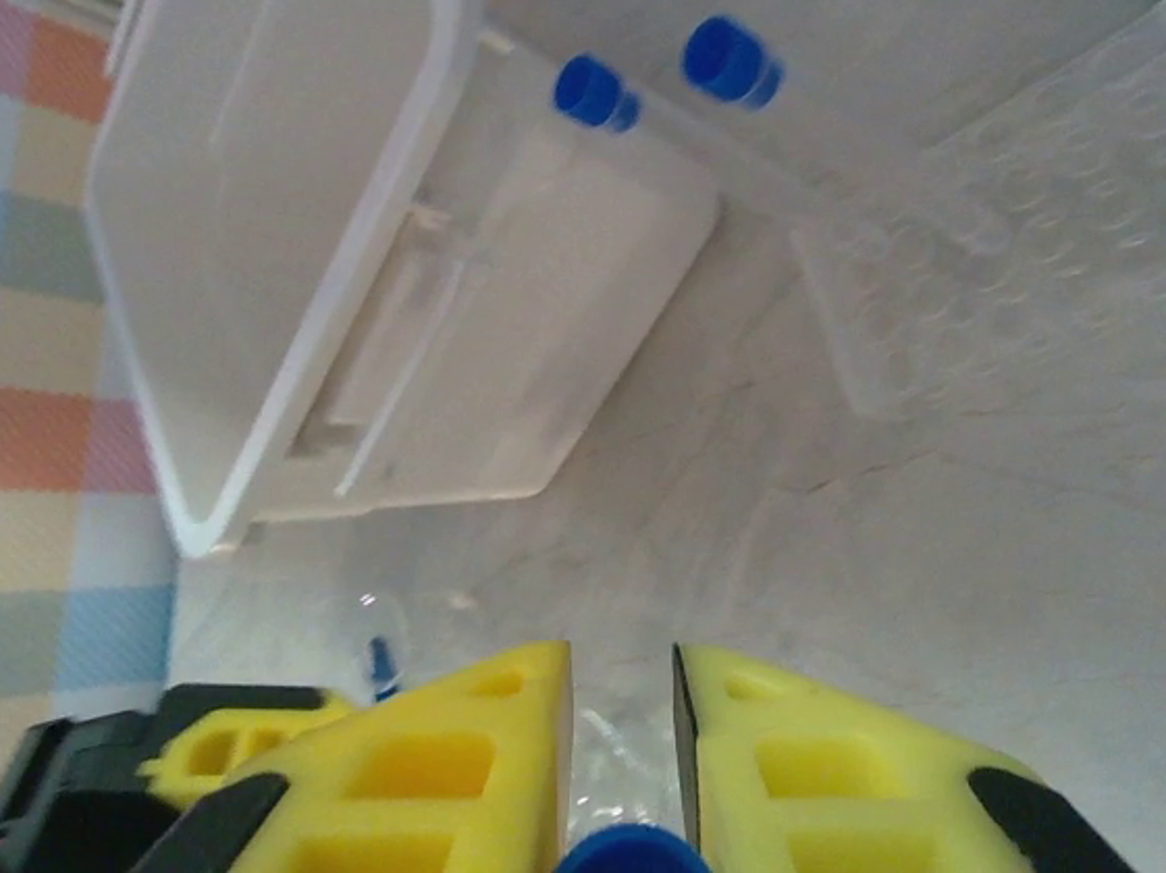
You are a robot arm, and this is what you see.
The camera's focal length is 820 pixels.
Looking at the blue cap at [730, 63] and the blue lid at [591, 94], what sits nearer the lens is the blue cap.
The overall length of the blue cap at [730, 63] works out to 2 cm.
The longest measurement of the blue lid at [591, 94] is around 2 cm.
